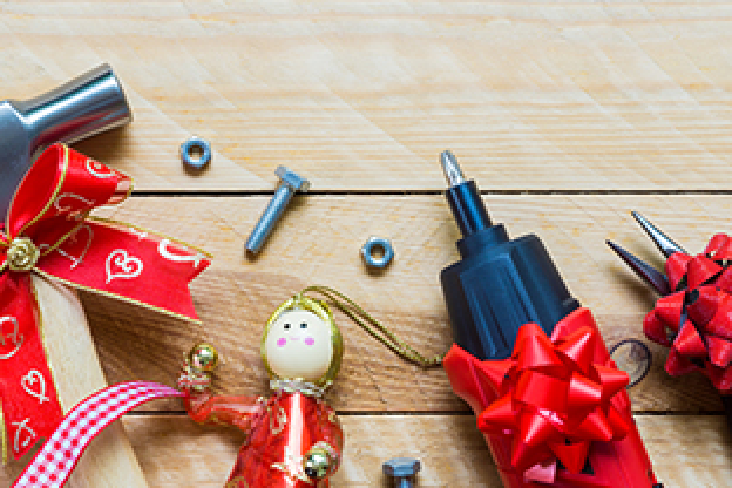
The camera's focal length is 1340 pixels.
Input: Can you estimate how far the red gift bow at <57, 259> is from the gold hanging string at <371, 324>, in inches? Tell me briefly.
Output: I get 5.2 inches.
